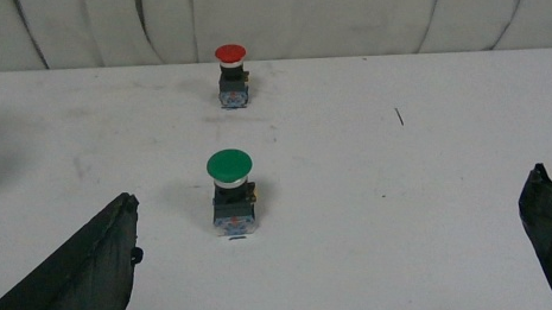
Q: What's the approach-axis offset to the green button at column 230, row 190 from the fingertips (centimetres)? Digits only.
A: 22.2
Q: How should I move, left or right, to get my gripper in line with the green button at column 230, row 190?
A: left
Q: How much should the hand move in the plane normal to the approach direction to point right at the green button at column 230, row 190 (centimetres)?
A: left by 4.5, down by 20.1
